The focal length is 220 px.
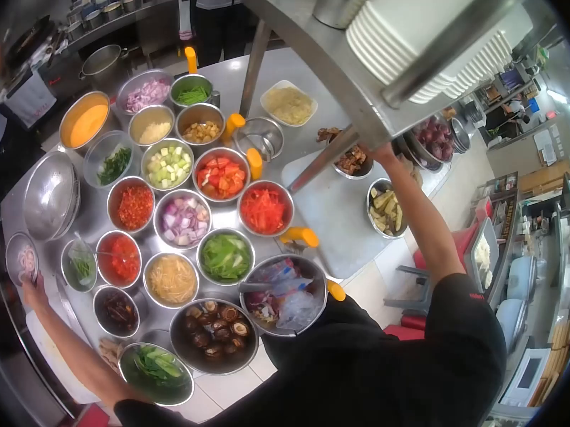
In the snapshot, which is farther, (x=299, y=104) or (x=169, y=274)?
(x=299, y=104)

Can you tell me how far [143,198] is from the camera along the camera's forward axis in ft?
1.453

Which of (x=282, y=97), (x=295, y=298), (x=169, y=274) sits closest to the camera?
(x=169, y=274)

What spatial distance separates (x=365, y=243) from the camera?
1.935 ft

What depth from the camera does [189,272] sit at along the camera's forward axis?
411 mm

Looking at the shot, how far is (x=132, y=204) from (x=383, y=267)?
169.6 cm

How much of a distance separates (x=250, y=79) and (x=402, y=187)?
1.243ft

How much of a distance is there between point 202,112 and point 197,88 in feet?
0.289

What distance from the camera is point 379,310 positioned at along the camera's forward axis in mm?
1557

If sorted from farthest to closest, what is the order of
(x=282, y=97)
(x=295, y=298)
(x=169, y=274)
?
(x=282, y=97) > (x=295, y=298) > (x=169, y=274)

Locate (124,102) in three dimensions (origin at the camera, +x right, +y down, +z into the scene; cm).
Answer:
(-45.5, -31.2, 43.6)

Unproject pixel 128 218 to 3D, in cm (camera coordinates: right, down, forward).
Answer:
(-36.5, 1.6, 41.6)

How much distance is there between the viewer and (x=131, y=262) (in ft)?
1.363

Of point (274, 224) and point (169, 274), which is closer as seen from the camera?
point (169, 274)

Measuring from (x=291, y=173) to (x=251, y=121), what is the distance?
168 millimetres

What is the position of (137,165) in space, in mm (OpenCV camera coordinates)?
(-361, -114, 437)

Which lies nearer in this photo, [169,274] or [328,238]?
[169,274]

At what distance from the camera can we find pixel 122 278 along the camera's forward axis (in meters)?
0.395

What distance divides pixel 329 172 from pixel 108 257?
0.631 metres

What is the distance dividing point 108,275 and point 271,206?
44.2cm

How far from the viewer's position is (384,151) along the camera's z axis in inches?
16.15

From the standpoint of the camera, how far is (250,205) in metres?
0.508

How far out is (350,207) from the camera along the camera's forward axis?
59.0cm
